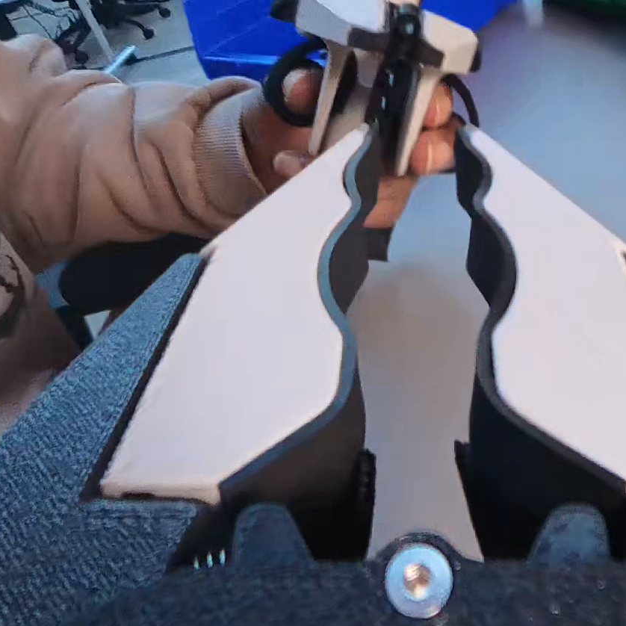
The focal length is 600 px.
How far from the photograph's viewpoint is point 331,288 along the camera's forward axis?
9.3 cm

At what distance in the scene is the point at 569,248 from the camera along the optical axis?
89mm

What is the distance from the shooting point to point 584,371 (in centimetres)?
7.3

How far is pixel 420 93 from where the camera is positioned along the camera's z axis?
0.181 m

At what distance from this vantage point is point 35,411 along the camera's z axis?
8.1cm

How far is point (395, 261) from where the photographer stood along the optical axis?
34.3 cm

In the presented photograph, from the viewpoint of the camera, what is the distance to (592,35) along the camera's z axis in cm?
45.3

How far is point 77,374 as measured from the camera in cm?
8.5
